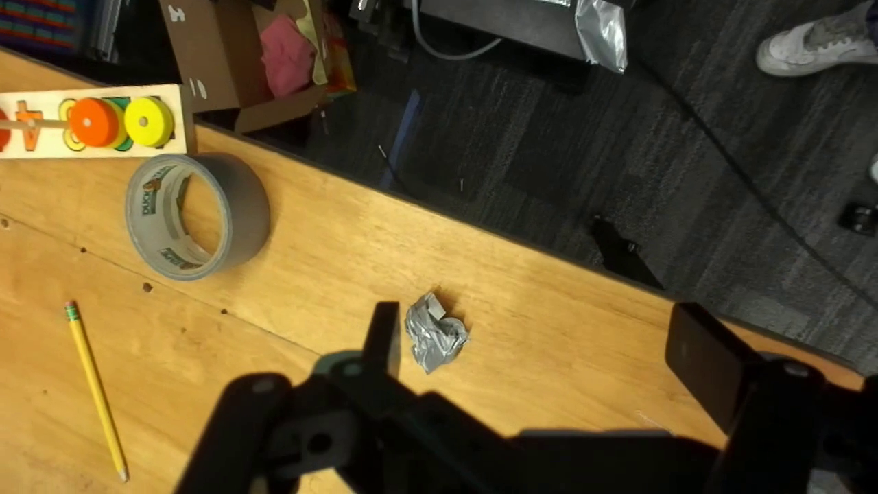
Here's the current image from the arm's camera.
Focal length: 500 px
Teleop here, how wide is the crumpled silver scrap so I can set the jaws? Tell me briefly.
Probably around 49 mm.

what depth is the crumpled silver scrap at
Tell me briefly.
Somewhere near 361 mm.

